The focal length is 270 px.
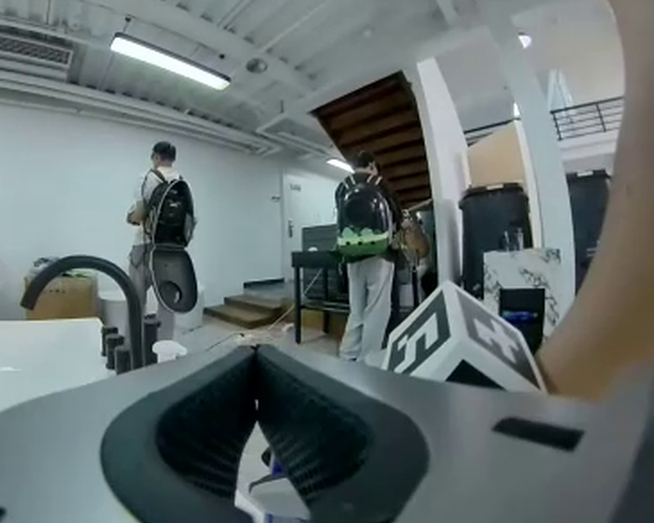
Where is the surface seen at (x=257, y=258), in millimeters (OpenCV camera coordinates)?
(-1115, -30, 4270)

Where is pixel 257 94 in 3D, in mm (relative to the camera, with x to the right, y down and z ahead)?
(-802, -2120, 2926)

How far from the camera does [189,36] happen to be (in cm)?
157.8

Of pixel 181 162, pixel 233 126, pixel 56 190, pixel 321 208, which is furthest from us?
pixel 321 208

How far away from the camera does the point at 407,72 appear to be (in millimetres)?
2666

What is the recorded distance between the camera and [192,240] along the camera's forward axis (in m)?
3.307

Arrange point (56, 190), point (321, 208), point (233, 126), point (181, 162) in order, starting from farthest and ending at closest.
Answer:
point (321, 208)
point (233, 126)
point (181, 162)
point (56, 190)

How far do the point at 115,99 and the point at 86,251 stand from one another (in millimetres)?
1746

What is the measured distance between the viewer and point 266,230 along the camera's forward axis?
4401 mm

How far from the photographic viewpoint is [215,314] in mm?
3278

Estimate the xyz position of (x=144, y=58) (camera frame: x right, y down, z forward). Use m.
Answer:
(-1.435, -1.688, 1.495)

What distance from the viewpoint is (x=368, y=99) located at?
307.4cm

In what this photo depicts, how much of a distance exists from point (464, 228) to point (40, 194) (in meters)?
4.219

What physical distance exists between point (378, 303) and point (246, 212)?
2942 millimetres

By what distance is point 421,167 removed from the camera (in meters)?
3.776

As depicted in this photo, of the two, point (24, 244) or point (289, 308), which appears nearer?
point (24, 244)

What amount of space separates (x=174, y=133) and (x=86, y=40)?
180.9 cm

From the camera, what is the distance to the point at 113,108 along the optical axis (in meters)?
1.996

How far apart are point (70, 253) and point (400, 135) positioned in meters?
4.262

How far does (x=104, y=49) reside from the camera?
1.334m

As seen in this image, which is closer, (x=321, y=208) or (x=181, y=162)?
(x=181, y=162)

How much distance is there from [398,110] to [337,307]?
250.1 centimetres

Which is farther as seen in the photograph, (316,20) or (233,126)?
(233,126)
